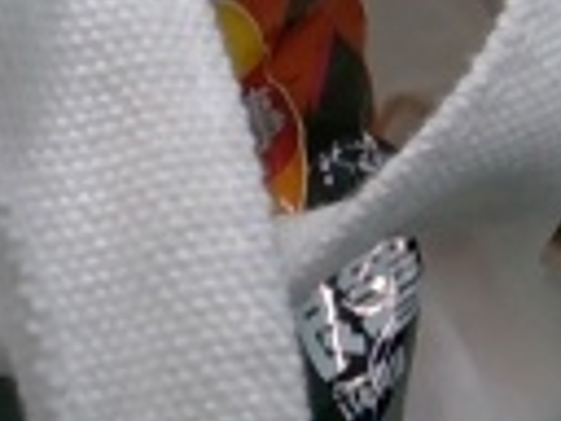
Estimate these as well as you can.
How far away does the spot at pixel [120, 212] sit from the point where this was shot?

0.071m

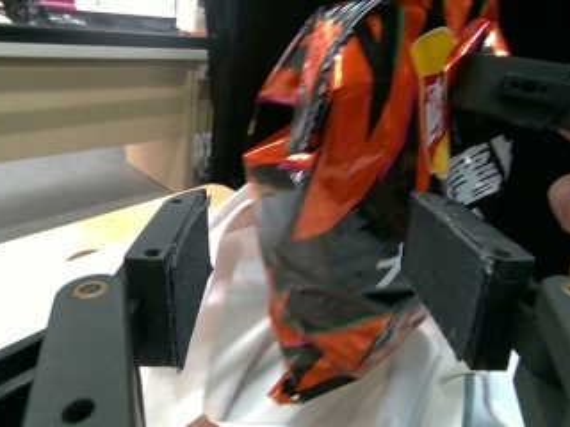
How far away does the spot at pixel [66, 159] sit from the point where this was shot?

2.197m

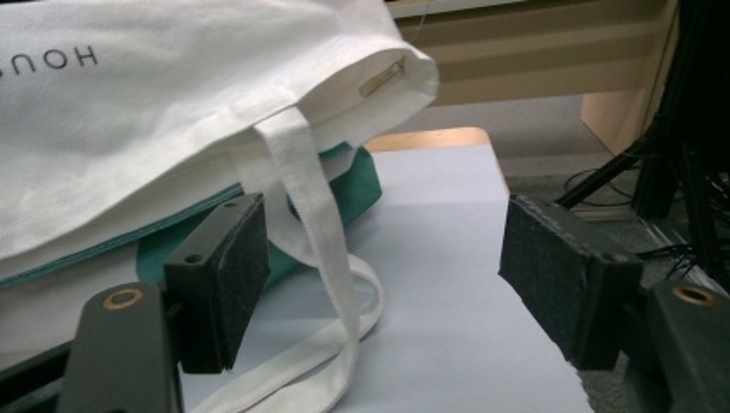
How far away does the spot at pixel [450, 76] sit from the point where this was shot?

1.476m

